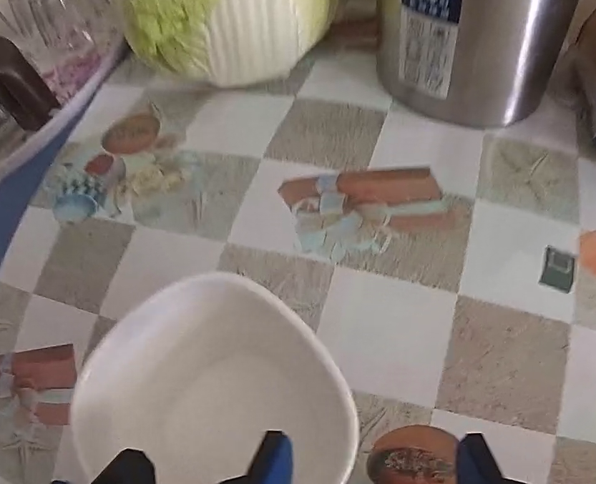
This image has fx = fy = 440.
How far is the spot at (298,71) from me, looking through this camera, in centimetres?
31.9
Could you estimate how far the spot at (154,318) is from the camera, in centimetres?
17.4
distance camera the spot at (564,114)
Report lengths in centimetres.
26.9
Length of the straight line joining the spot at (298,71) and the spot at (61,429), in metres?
0.290
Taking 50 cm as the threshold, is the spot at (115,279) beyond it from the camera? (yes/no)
No
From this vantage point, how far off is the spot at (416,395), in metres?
0.195
